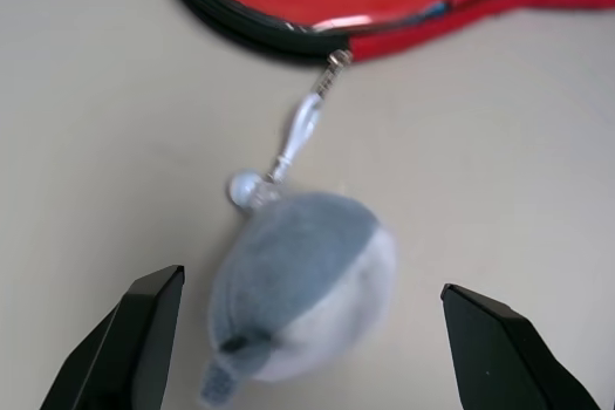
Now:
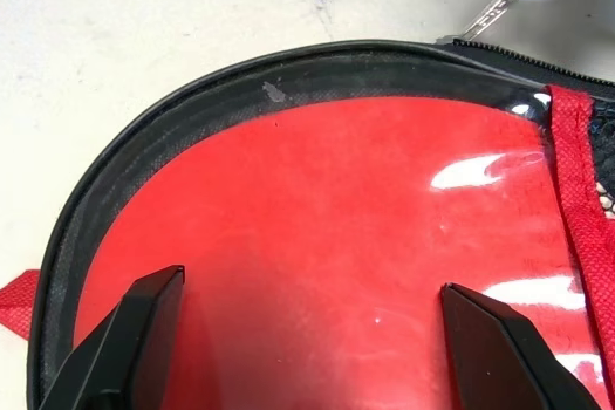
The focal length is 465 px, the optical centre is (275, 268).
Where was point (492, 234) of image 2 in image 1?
out of view
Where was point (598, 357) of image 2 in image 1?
out of view
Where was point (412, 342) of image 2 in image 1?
out of view
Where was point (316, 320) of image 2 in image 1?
out of view
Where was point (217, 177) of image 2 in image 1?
out of view
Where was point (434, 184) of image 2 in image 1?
out of view
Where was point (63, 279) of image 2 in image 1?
out of view
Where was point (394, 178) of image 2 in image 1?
out of view
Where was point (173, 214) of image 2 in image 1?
out of view
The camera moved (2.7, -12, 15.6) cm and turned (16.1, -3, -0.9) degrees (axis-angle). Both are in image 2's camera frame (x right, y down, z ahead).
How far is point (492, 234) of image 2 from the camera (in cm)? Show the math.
Match in image 1: out of view, so can't triangulate
Estimated depth ~ 13.1 cm
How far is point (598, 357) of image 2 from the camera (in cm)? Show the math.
Match in image 1: out of view, so can't triangulate
Estimated depth ~ 12.0 cm
